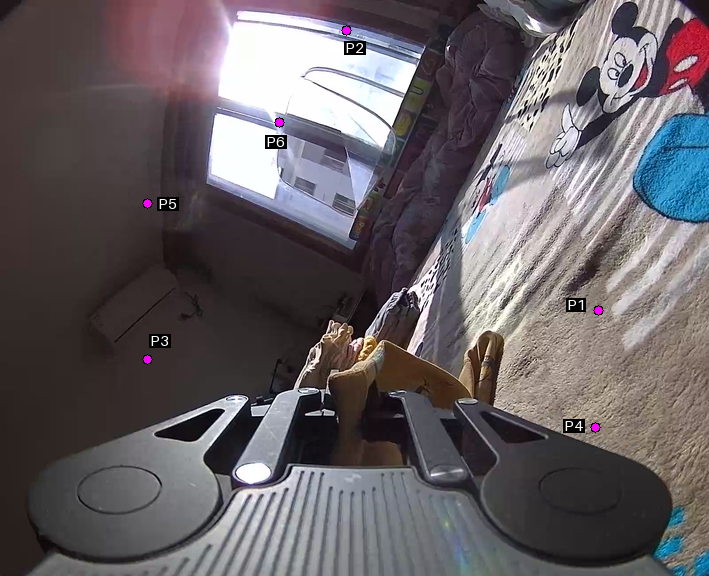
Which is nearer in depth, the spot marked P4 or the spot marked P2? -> spot marked P4
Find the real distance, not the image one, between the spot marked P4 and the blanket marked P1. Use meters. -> 0.07
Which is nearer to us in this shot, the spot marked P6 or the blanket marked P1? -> blanket marked P1
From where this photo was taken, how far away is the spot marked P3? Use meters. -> 2.04
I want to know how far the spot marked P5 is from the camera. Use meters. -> 2.08
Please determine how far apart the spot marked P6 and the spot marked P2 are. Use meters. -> 0.73
